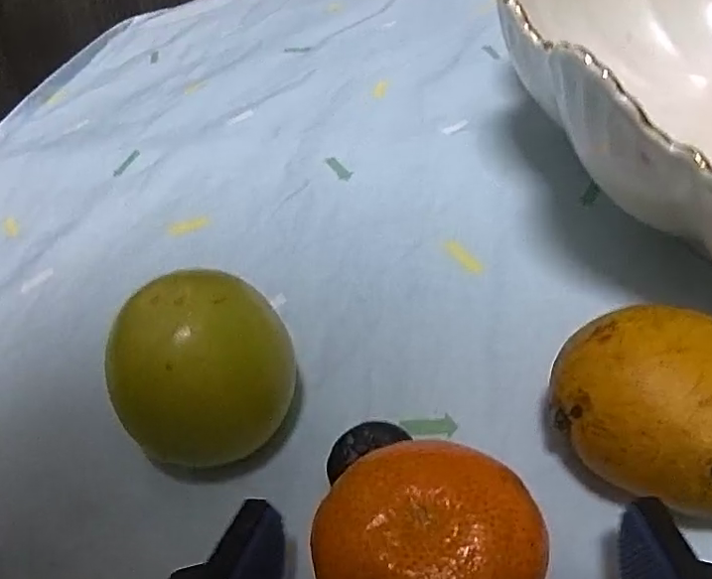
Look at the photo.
The z-distance from the camera to point [518, 254] is 0.19 m.
Point [479, 236] has a depth from the camera of 0.20 m.
The large mandarin near [429, 548] lies at roughly 0.10 m from the camera.
For point [179, 533] versus the mango near [695, 412], closer to the camera is the mango near [695, 412].
The distance from the large mandarin near [429, 548] to point [516, 217] is 0.13 m.
Looking through the camera, point [516, 217] is about 0.20 m away.
